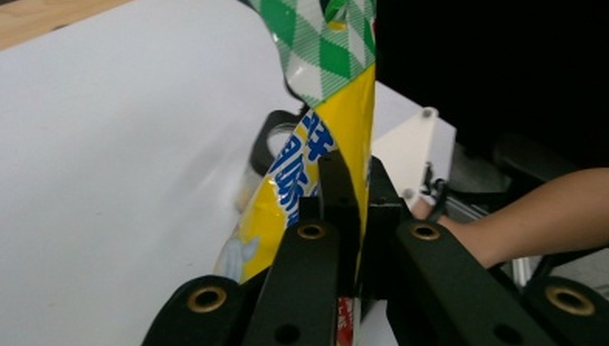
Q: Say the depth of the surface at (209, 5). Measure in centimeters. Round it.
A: About 52 cm.
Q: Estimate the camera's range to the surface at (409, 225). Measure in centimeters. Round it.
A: About 8 cm.
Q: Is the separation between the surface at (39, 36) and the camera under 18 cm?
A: No.
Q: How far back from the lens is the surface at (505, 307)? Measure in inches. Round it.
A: About 2 in.
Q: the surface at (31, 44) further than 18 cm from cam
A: Yes.
